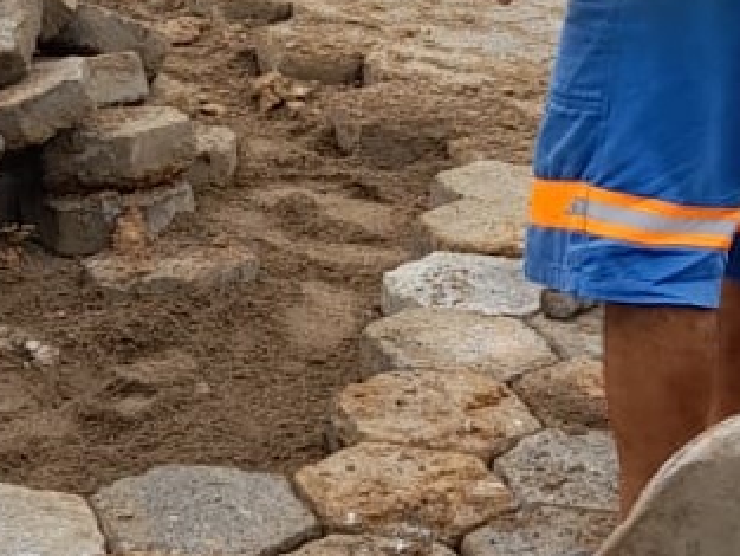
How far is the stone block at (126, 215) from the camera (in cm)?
474.6
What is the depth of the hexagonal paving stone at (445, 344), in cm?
418.0
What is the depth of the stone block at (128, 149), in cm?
474.6
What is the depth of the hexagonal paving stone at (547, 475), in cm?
371.3
